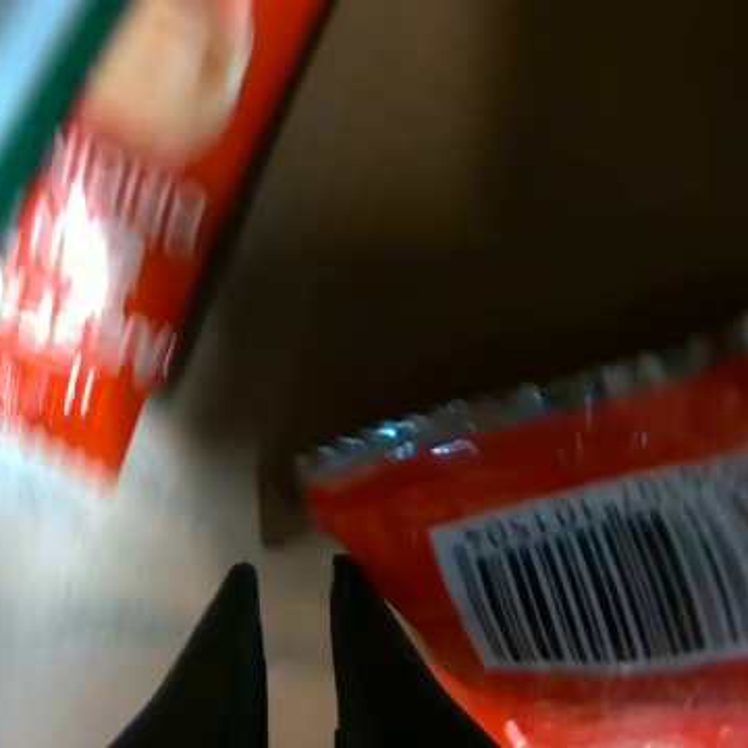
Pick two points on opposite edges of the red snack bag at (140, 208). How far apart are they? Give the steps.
Actual size ≈ 2.0 cm
Edge pixels: (46, 163), (212, 244)
Apparent size = sqrt((212 - 46)^2 + (244 - 163)^2) = 185 px
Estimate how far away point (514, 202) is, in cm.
8.9
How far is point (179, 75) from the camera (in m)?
0.070
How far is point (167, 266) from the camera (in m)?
0.080
